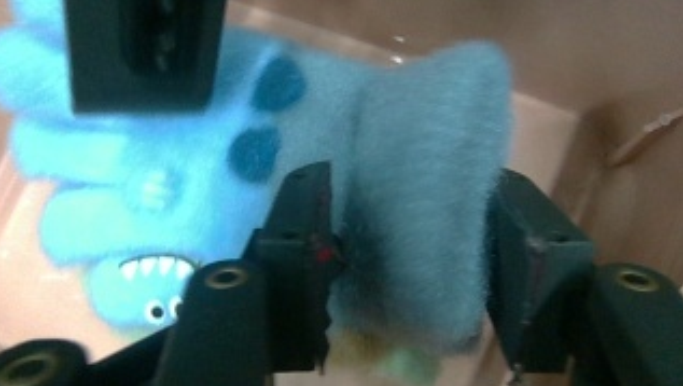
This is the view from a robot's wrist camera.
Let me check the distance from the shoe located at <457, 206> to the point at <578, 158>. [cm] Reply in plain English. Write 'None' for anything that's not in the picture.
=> None
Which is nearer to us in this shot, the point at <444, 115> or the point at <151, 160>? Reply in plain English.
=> When the point at <444, 115> and the point at <151, 160> are compared by distance to the camera, the closer is the point at <444, 115>.
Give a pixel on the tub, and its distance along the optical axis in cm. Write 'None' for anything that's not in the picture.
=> <658, 48>, 10.5 centimetres
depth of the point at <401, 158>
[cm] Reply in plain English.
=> The distance between the lens and the point at <401, 158> is 10.3 centimetres.
